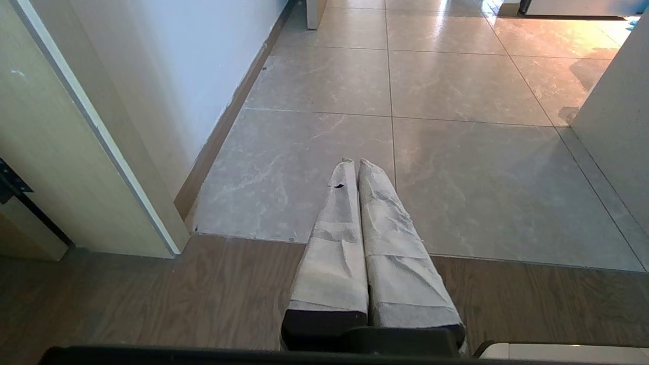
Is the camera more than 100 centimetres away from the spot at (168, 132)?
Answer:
no
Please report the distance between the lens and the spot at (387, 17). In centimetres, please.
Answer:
206.5 centimetres
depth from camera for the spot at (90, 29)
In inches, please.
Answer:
22.8 inches
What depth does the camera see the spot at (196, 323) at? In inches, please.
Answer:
29.3 inches
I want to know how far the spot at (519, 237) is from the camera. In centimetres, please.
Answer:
91.1 centimetres
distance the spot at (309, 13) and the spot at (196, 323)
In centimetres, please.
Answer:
172.2 centimetres
